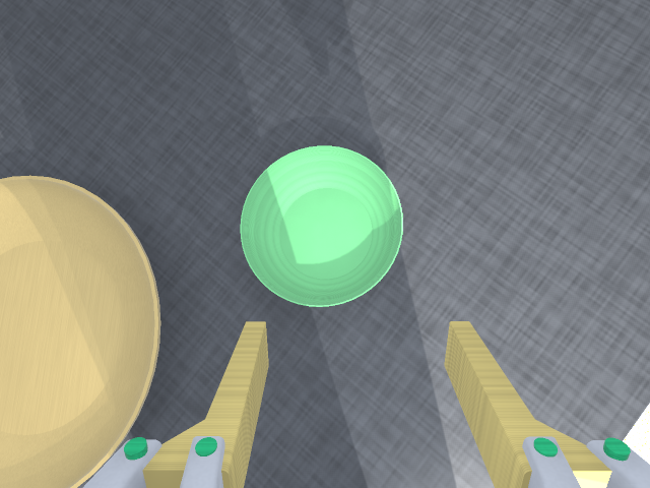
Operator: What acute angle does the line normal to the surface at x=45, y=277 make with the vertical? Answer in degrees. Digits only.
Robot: 0
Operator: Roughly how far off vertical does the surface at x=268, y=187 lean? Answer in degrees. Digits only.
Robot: 28
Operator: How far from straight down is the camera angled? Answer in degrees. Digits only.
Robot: 12
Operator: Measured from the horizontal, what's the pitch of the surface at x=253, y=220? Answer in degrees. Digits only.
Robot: 63
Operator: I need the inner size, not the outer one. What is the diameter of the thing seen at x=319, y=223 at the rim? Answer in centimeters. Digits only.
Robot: 12
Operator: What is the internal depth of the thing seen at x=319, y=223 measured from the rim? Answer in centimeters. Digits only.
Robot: 4
